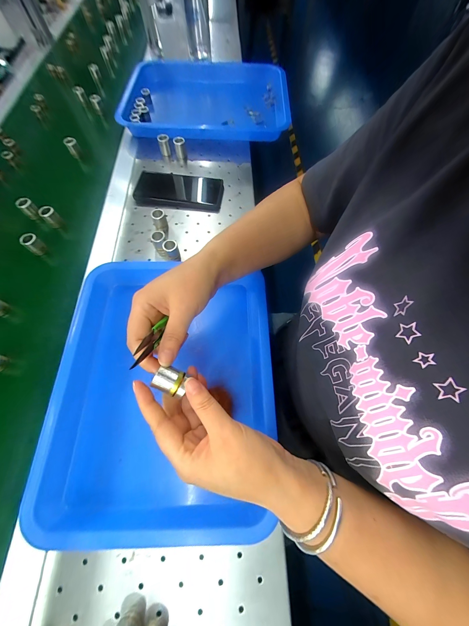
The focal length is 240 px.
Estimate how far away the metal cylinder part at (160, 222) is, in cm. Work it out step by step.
Endpoints: (158, 208), (165, 235)
Physical size ≈ 4.9 cm
Size in pixels = √((165 − 158)² + (235 − 208)²) = 28 px
Distance from the camera = focal length × physical size / size in pixels = 240 × 4.9 / 28 = 42.0 cm
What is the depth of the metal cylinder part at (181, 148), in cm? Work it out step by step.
Endpoints: (178, 136), (182, 163)
Physical size ≈ 5.8 cm
Size in pixels = √((182 − 178)² + (163 − 136)²) = 27 px
Distance from the camera = focal length × physical size / size in pixels = 240 × 5.8 / 27 = 51.6 cm
